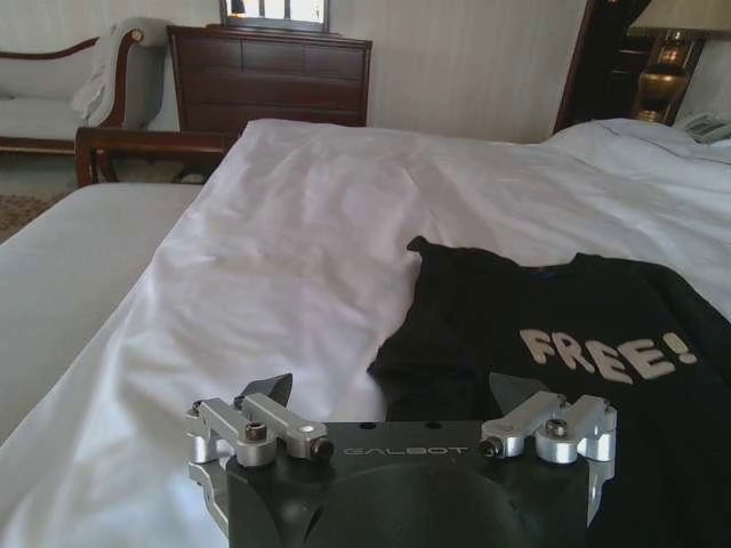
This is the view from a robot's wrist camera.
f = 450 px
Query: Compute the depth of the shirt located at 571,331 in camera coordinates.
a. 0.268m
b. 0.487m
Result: b.
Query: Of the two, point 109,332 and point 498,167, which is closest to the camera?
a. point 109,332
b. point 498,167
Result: a.
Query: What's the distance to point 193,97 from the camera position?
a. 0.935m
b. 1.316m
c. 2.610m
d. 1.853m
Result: c.
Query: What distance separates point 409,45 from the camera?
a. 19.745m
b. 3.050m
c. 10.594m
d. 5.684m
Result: b.
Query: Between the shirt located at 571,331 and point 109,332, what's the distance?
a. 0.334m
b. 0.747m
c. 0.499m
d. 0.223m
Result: c.
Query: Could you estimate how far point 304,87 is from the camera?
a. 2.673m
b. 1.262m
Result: a.
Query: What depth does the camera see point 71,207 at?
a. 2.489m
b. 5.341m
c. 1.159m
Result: c.
